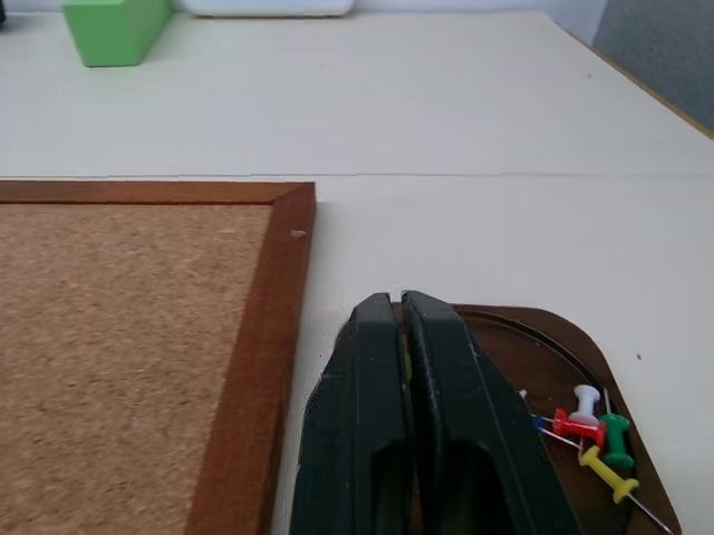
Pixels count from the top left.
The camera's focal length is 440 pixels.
(1) How far are the dark brown tray at <581, 346> and the surface at <266, 356> from each other? Tell me briefly.
Solution: That's roughly 4.2 in.
(2) Nearer to camera: the surface at <259, 434>, or the surface at <650, 338>? Tell me briefly.
Solution: The closer one is the surface at <259, 434>.
(3) Can you tell how far the surface at <640, 482> is from the camera? Tell me briefly.
Solution: It's roughly 4.6 in from the lens.
(4) Tell me how far into the scene the dark brown tray at <581, 346> sits, measured from the camera. Tell me briefly.
Solution: Around 5.9 in.
(5) Which is nearer to us in this shot, the surface at <213, 224> or the surface at <598, 192>? Tell me briefly.
Solution: Looks like the surface at <213, 224>.
(6) distance from camera to the surface at <443, 80>? Tell me briefly.
Solution: The surface at <443, 80> sits about 14.4 in away.
(7) Depth of the surface at <266, 356> from the viewer? Tell me briefly.
Solution: Depth: 5.5 in.
